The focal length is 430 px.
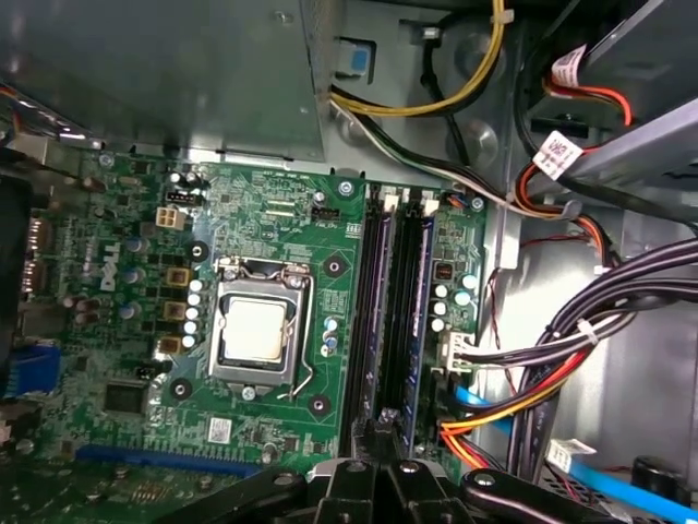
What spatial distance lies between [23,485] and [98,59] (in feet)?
0.595

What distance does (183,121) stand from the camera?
202 millimetres

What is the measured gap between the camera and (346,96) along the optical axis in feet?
0.731

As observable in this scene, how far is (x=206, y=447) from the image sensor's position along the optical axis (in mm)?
232

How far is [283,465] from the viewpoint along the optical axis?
0.231 meters

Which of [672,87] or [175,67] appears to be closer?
[175,67]

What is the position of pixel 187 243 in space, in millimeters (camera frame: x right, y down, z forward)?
(-88, -13, 235)

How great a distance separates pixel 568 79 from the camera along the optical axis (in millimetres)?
183

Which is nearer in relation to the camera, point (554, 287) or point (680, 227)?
point (680, 227)

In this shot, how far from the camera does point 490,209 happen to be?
0.247 m

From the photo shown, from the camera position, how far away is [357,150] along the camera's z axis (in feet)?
0.815

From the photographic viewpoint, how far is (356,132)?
0.249 metres

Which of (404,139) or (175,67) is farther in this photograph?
(404,139)

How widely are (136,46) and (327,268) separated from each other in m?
0.135

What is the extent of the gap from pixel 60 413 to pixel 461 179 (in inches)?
9.84

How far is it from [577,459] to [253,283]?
0.594 feet

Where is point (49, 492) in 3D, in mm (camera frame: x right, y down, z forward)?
(-129, 97, 185)

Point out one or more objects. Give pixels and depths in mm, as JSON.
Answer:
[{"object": "motherboard", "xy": [274, 229], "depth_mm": 237}, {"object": "processor", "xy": [259, 331], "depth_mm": 229}]
